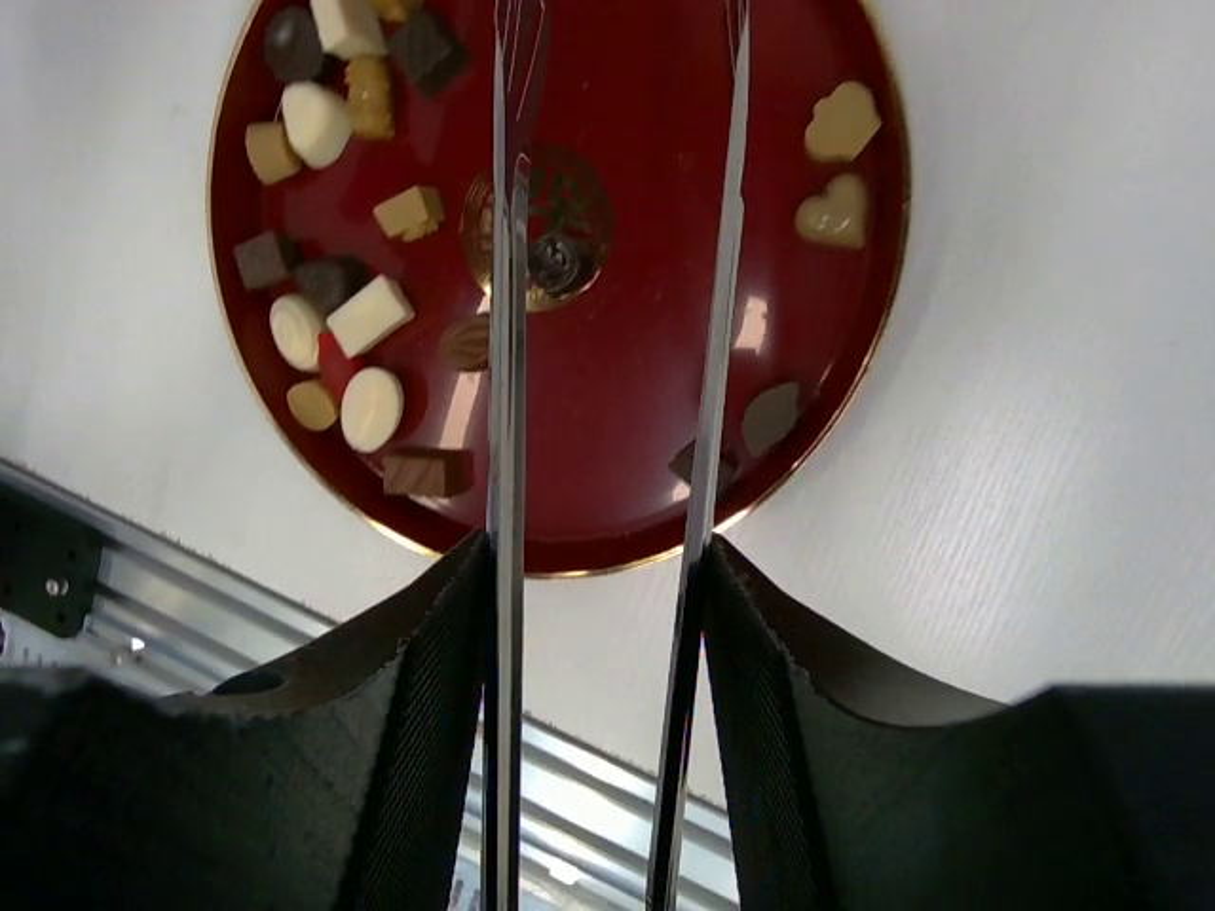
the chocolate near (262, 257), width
approx. 1.1 inches

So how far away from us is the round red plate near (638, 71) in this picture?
approx. 11.8 inches

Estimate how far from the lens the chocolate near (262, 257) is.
approx. 13.3 inches

